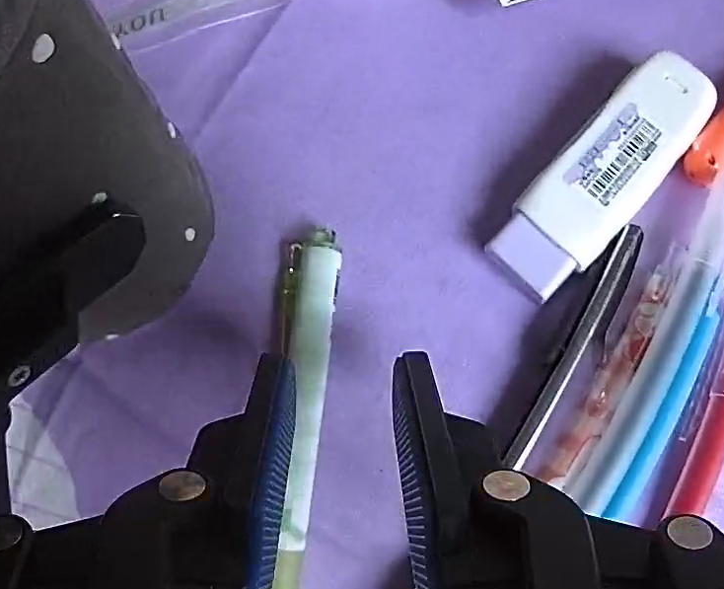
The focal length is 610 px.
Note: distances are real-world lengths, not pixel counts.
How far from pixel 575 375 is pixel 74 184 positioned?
114 mm

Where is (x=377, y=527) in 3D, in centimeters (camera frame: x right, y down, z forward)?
(0.4, 5.6, 13.9)

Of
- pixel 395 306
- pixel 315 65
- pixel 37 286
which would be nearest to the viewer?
pixel 37 286

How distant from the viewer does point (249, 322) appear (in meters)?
0.156

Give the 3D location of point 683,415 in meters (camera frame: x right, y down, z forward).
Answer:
(0.079, 0.032, 0.135)

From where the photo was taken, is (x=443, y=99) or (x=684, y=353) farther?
(x=443, y=99)

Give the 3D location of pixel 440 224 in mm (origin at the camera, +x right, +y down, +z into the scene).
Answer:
(20, -18, 156)

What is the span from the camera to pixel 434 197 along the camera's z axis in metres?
0.159

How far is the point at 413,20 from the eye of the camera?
173 millimetres

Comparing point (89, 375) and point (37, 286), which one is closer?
point (37, 286)

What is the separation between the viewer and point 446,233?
0.156 meters

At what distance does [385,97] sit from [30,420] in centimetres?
14.0

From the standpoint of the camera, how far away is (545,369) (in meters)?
0.143

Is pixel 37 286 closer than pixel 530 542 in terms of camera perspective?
No

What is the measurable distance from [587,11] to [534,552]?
0.536 ft

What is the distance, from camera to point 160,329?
0.158 metres

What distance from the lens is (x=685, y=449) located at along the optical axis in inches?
5.27

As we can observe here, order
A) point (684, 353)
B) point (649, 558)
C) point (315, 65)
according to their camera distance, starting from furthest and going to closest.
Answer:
point (315, 65)
point (684, 353)
point (649, 558)

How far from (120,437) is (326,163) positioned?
0.094 meters

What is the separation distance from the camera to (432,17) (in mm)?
173

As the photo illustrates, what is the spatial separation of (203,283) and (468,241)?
0.071 m

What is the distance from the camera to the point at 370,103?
168mm

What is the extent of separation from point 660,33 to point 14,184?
0.181m
